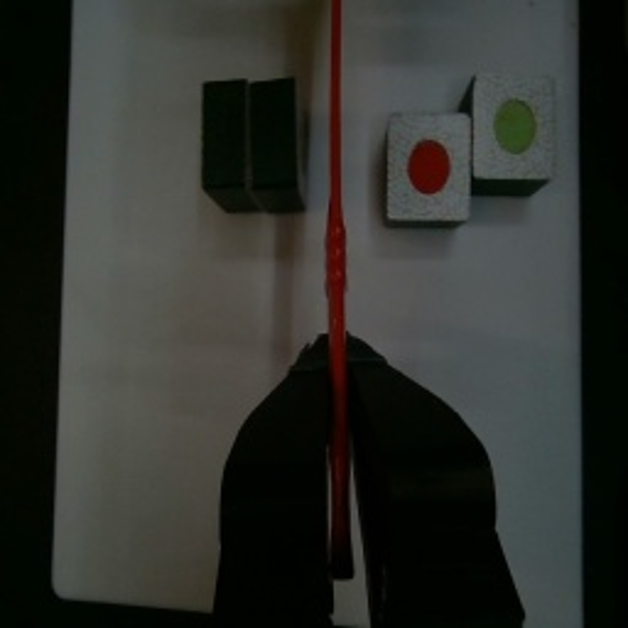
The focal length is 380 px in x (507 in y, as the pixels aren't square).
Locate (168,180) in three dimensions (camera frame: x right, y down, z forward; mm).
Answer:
(-82, -55, 210)

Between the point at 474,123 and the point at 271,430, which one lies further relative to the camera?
the point at 474,123

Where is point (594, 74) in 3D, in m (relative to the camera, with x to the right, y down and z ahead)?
(0.140, -0.090, 0.191)

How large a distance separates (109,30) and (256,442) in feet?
0.731

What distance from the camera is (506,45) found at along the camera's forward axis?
0.642 feet

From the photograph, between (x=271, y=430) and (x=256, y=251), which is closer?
(x=271, y=430)

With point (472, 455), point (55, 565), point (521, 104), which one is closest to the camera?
point (472, 455)

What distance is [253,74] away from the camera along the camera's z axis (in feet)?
0.681

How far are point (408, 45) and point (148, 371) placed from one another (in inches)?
7.50

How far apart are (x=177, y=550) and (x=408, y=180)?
185 millimetres

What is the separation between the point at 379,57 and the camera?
0.201 m

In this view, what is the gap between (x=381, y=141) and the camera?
200mm

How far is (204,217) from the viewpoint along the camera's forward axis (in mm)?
208

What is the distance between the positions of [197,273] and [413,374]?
12.1cm

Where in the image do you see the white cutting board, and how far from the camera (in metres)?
(148, 295), 0.209 metres

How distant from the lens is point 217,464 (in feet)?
0.666

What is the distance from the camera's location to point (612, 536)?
18.3cm

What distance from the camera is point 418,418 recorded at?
8.4cm
